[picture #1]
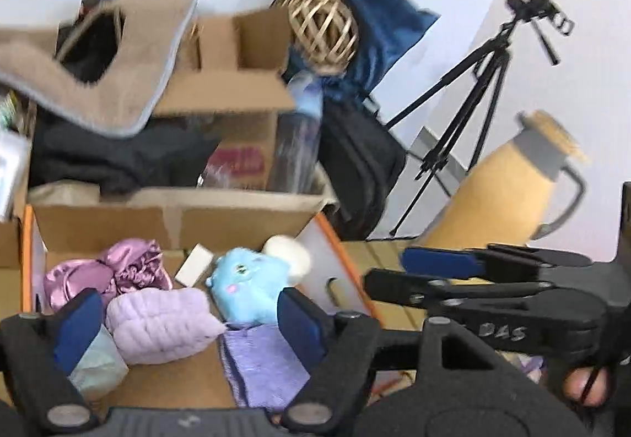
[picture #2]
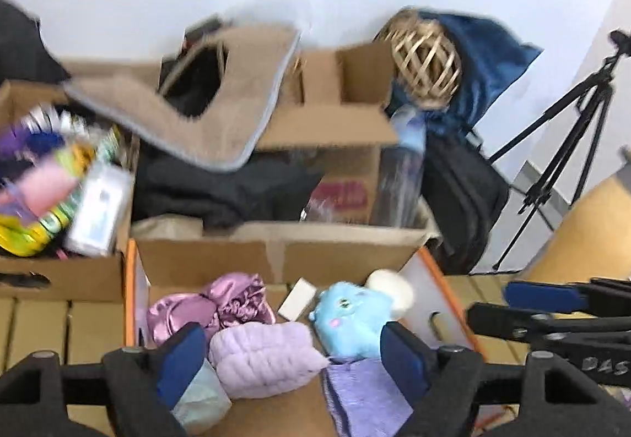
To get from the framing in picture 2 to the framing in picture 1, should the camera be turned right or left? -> right
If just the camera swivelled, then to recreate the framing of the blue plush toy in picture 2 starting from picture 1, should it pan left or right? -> left
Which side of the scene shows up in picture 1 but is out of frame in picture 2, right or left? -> right
